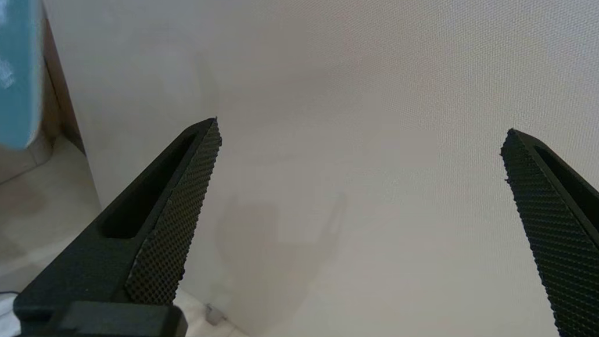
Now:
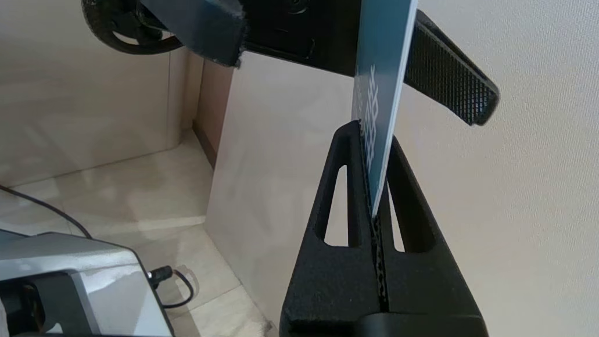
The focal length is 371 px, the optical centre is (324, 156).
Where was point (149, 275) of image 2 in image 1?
hidden
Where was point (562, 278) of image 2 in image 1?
[431, 192]
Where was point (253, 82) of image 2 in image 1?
[89, 69]
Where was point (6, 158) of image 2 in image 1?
out of view
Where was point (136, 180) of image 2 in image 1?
[10, 209]
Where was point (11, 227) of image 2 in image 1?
out of view
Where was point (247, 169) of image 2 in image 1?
[125, 165]
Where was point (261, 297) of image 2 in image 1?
[191, 285]
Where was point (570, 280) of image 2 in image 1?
[438, 192]
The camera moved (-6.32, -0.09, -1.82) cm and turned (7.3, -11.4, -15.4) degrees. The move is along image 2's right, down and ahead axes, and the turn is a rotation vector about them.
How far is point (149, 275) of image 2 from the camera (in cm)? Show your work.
In image 1: hidden, so can't triangulate
Estimated depth ≈ 65.0 cm
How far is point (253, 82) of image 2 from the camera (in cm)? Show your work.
In image 1: (89, 69)
Lens distortion: small
Without the rotation = (89, 69) rotated by (-7.3, 11.4, 15.4) degrees = (207, 80)
Shift in x = 207 − 253 = -46 px
Pixels from centre = 207 − 324 = -117 px
Depth = (focal length × move right − pixels from centre × move ahead) ÷ shift = (371 × (-6.32) − (-117) × (-1.82)) ÷ (-46) = (-2344.72 − 212.94) ÷ (-46) = -2557.66 ÷ (-46) = 55.6 cm
